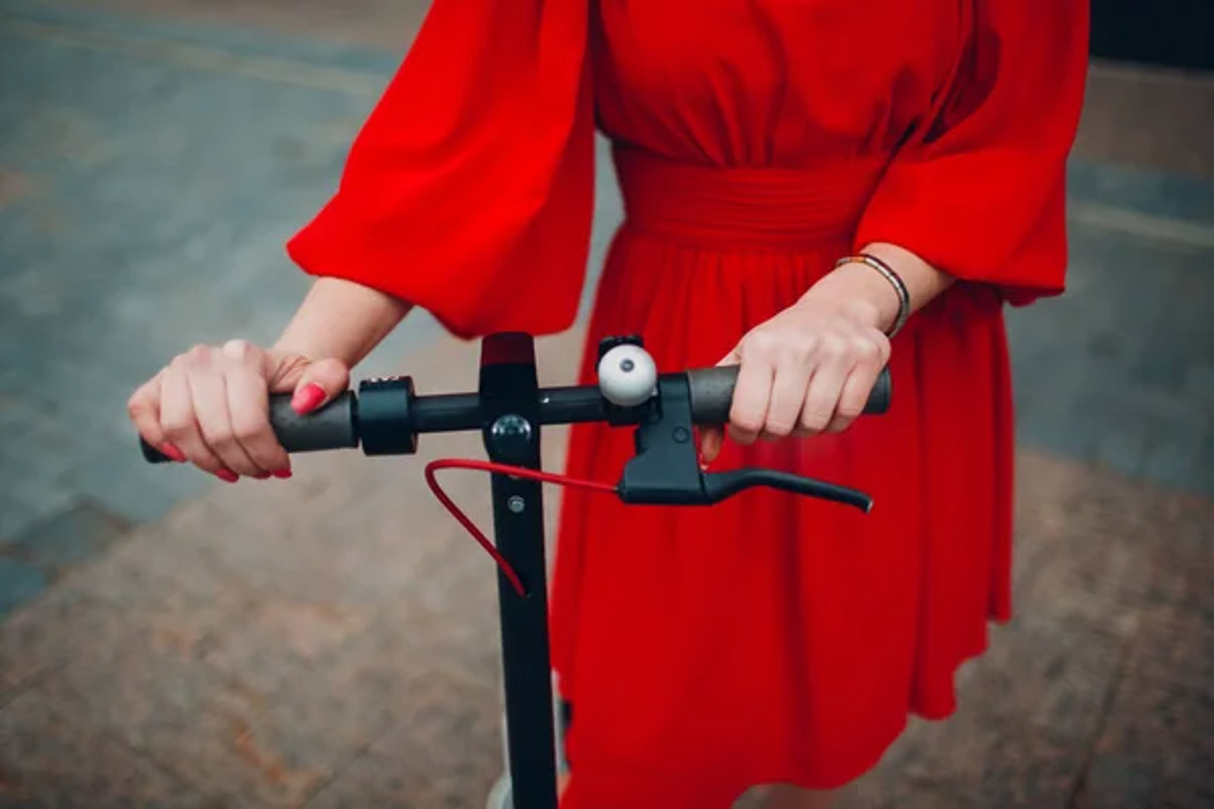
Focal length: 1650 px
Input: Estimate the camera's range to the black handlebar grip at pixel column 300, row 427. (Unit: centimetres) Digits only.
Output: 94.4
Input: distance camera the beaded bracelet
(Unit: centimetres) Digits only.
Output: 113.6
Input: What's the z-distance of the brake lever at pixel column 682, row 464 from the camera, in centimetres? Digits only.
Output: 91.7
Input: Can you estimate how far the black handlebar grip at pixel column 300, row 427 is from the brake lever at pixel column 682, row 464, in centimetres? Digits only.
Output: 21.9
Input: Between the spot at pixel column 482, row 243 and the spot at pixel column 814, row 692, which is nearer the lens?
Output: spot at pixel column 482, row 243
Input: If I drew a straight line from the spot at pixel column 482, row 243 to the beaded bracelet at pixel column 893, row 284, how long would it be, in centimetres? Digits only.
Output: 28.3
